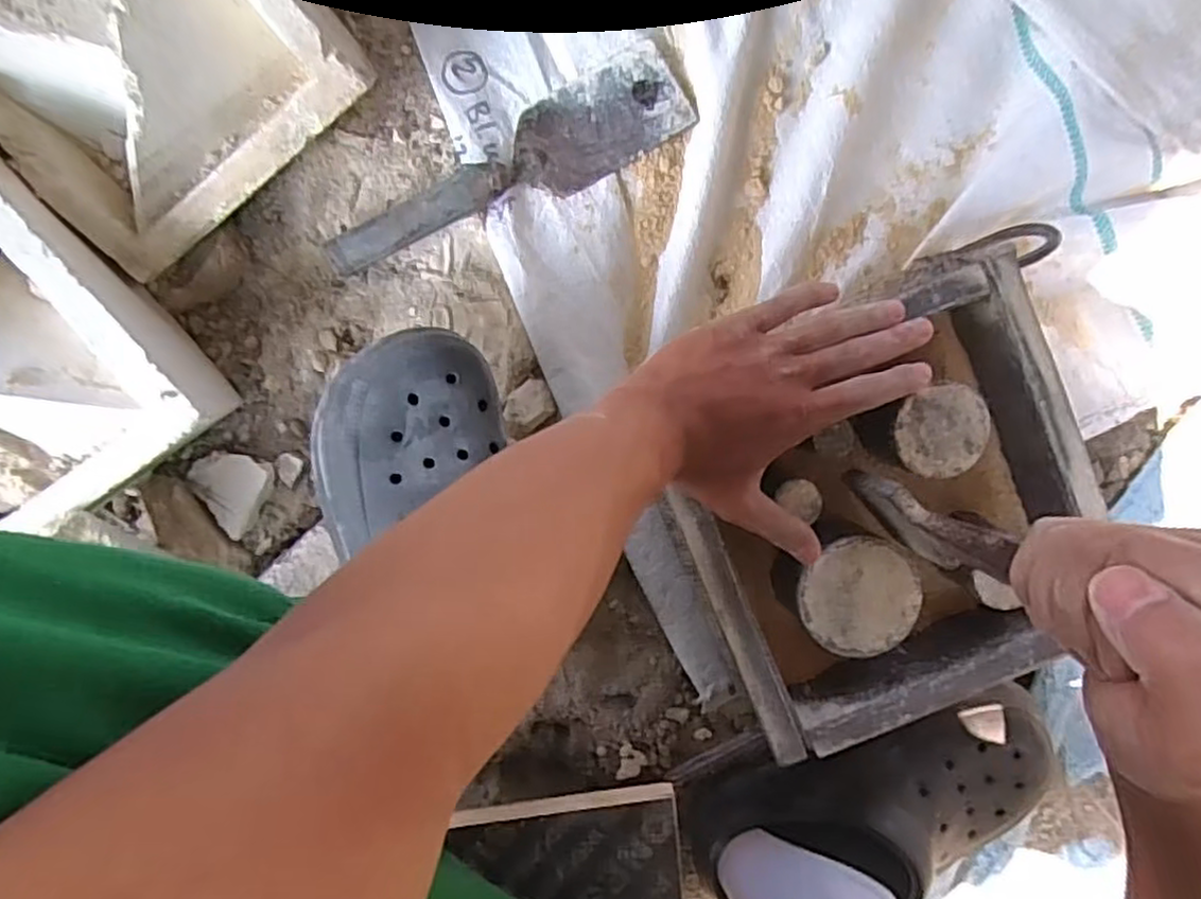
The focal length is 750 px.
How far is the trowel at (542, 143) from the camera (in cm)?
50.9
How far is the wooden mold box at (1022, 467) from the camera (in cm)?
47.2
